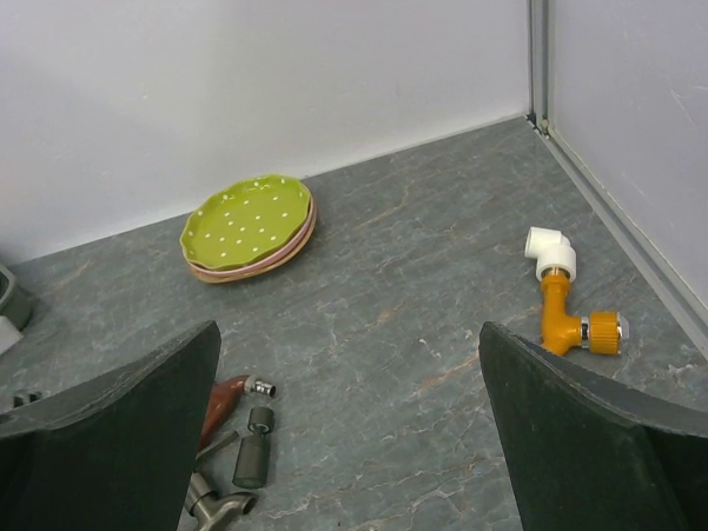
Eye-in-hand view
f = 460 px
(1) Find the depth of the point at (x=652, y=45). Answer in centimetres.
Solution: 43.5 cm
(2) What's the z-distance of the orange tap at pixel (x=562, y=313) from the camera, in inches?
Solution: 16.8 in
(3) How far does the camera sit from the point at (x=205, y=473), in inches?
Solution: 17.5 in
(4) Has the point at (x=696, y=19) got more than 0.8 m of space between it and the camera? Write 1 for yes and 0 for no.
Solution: 0
